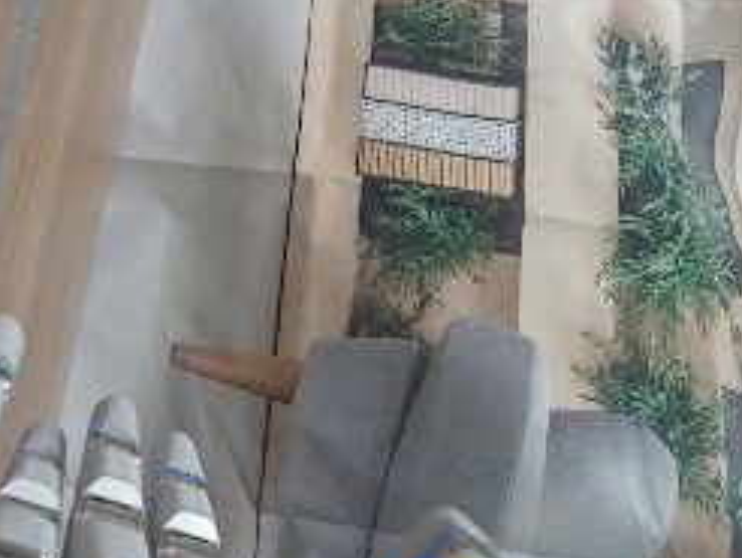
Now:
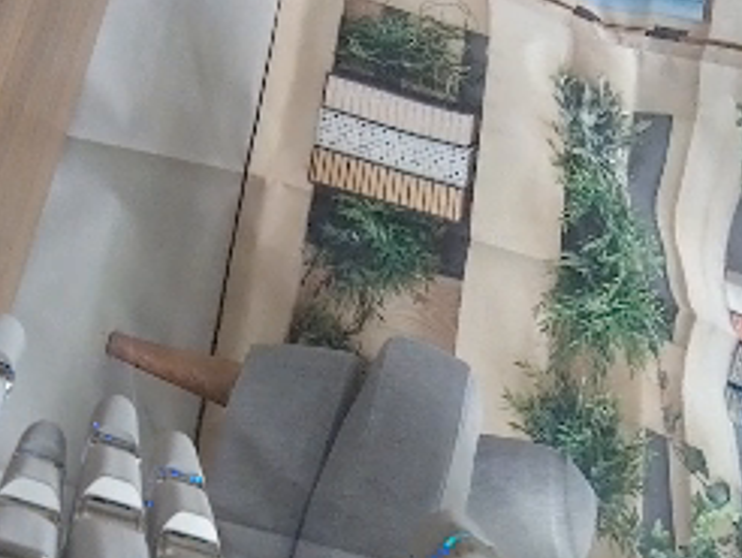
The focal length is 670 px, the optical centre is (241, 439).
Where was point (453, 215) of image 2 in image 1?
[506, 191]
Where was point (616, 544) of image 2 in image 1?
[701, 507]
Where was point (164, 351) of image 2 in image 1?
[225, 356]
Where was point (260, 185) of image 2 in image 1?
[309, 183]
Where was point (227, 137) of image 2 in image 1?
[272, 139]
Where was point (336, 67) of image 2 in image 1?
[374, 56]
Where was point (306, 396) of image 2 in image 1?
[370, 387]
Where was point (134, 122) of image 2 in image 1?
[178, 135]
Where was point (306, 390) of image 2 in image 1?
[370, 382]
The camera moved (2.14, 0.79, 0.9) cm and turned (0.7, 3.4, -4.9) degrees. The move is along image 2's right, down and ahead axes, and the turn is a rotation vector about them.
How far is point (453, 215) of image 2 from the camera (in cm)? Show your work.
In image 1: (506, 191)
Lens distortion: small, but non-square pixels can throw off triangulation
Depth by eye ≈ 51.7 cm
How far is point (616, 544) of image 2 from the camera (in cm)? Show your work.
In image 1: (701, 507)
Lens distortion: small, but non-square pixels can throw off triangulation
Depth by eye ≈ 49.1 cm
